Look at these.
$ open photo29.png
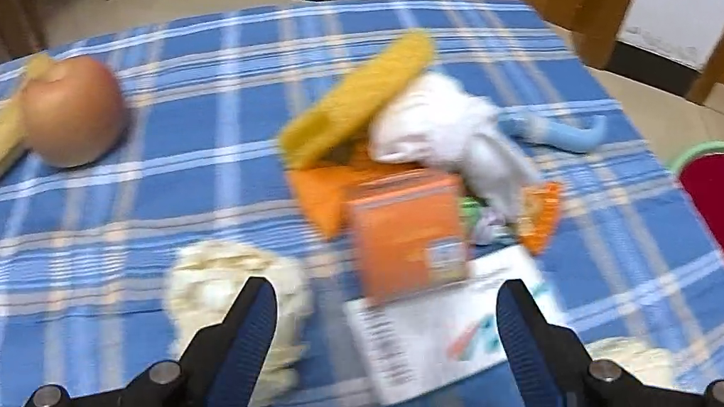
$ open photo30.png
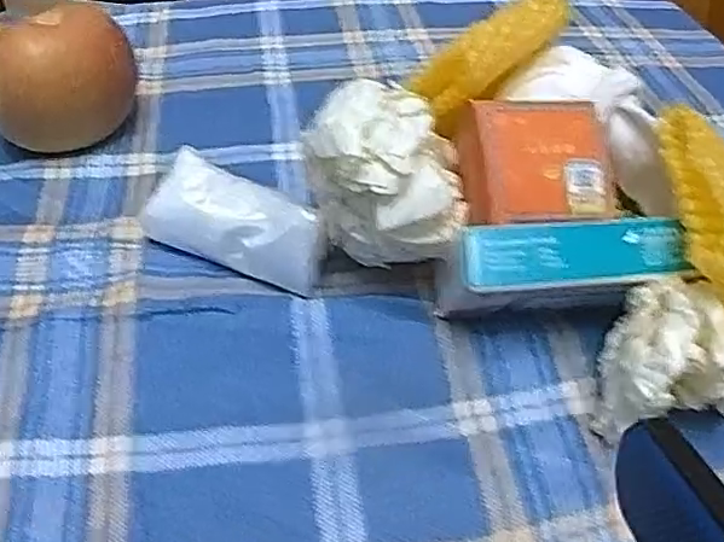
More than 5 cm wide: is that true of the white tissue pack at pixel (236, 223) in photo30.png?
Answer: No
